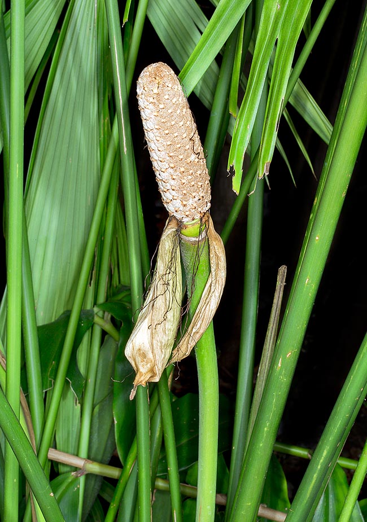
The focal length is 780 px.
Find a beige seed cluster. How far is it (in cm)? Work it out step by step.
Position in the image: (174, 143)
Edges: (152, 64), (193, 220)
Size in pixels = √((193 − 152)² + (220 − 64)²) = 161 px
Physical size ≈ 11.3 cm
Distance from the camera = focal length × physical size ÷ size in pixels = 780 × 11.3 ÷ 161 = 54.7 cm
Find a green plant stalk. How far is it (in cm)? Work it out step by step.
Position in the image: (247, 320)
Edges: (226, 513), (263, 90)
Size in pixels = √((263 − 226)² + (513 − 90)²) = 425 px
Physical size ≈ 40.4 cm
Distance from the camera = focal length × physical size ÷ size in pixels = 780 × 40.4 ÷ 425 = 74.1 cm
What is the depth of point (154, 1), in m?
0.800
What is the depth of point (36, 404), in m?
0.709
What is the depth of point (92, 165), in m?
0.899
